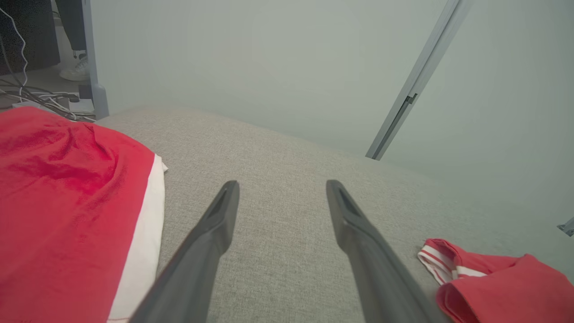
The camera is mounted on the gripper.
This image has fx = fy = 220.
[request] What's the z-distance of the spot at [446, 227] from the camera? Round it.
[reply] approx. 32 cm
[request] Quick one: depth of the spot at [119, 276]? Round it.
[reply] approx. 15 cm
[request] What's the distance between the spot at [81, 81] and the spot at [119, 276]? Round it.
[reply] approx. 175 cm
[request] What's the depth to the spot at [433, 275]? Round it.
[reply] approx. 24 cm
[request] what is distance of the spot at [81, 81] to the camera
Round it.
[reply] approx. 134 cm
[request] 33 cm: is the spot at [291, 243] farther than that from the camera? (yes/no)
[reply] no
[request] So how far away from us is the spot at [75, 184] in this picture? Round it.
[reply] approx. 19 cm
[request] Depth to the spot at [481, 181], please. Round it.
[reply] approx. 85 cm
